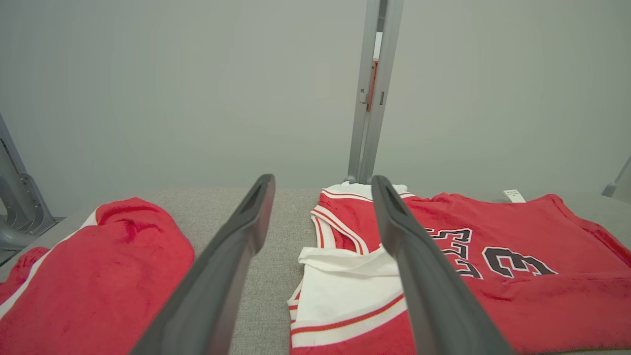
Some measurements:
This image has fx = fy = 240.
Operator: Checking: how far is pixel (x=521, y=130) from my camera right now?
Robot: 0.709 m from the camera.
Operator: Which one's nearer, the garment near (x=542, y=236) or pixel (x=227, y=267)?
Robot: Going with pixel (x=227, y=267).
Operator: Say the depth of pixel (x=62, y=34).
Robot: Around 0.543 m.
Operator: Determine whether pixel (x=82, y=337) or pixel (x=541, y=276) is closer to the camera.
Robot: Closer: pixel (x=82, y=337)
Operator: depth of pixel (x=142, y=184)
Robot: It's 0.732 m away.
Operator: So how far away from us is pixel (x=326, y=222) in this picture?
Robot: 0.331 m from the camera.
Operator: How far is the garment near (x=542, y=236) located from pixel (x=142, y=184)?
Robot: Around 0.946 m, point to point.
